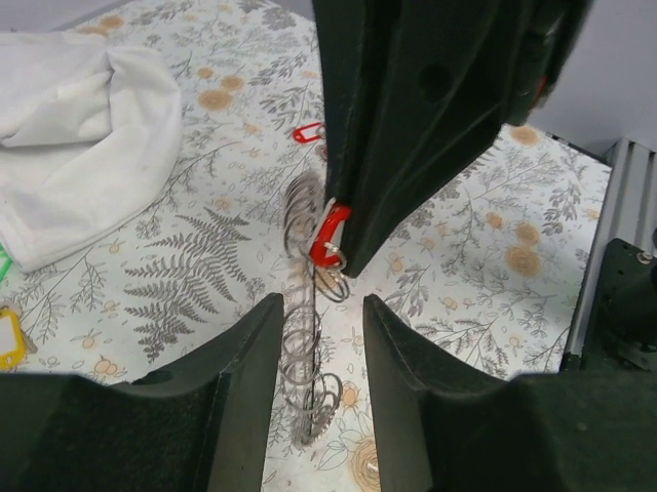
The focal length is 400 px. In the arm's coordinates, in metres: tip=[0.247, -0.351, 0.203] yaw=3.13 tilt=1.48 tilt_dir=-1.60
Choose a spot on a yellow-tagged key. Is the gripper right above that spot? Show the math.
Yellow-tagged key: pixel (16, 354)
Spot straight below the gripper: (320, 301)
Offset right in the image ≈ -0.205 m
Offset up in the image ≈ 0.038 m (measured parallel to the ground, though from here the point appears below the landing spot)
Image right, in the arm's axes = (cos(yaw), sin(yaw)) = (cos(3.13), sin(3.13)) = (-1.000, 0.012)
Image up, in the arm's axes = (-sin(yaw), cos(yaw)) = (-0.012, -1.000)
Move = offset right × image right + offset up × image up = -0.205 × (-1.000, 0.012) + 0.038 × (-0.012, -1.000) = (0.205, -0.040) m
Goal = tip + move = (0.247, -0.351) + (0.205, -0.040) = (0.452, -0.391) m
Distance to move = √(0.205² + (-0.040)²) = 0.209 m
Lined up (within 0.02 m)? 0.209 ≥ 0.02, so no
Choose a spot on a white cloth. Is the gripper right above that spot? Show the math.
White cloth: pixel (92, 122)
Spot straight below the gripper: (320, 301)
Offset right in the image ≈ -0.213 m
Offset up in the image ≈ 0.268 m
Image right, in the arm's axes = (cos(yaw), sin(yaw)) = (cos(3.13), sin(3.13)) = (-1.000, 0.012)
Image up, in the arm's axes = (-sin(yaw), cos(yaw)) = (-0.012, -1.000)
Move = offset right × image right + offset up × image up = -0.213 × (-1.000, 0.012) + 0.268 × (-0.012, -1.000) = (0.210, -0.271) m
Goal = tip + move = (0.247, -0.351) + (0.210, -0.271) = (0.457, -0.622) m
Distance to move = √(0.210² + (-0.271)²) = 0.343 m
Lined up (within 0.02 m)? 0.343 ≥ 0.02, so no
